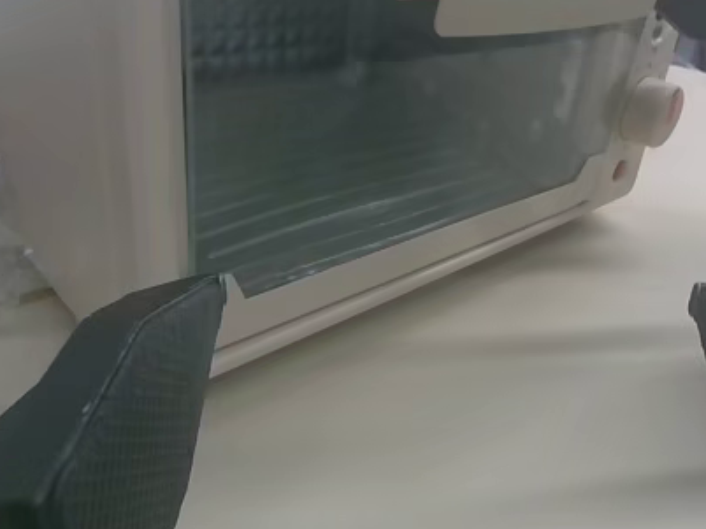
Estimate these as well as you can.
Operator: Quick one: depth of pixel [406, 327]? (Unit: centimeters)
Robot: about 30.8 centimeters
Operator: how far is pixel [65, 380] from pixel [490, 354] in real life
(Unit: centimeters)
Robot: about 24.6 centimeters
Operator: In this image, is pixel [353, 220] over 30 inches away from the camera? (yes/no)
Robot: no
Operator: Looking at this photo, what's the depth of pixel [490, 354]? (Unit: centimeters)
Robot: about 29.7 centimeters
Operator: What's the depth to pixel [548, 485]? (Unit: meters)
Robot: about 0.237 meters
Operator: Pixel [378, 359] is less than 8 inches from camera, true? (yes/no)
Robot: no
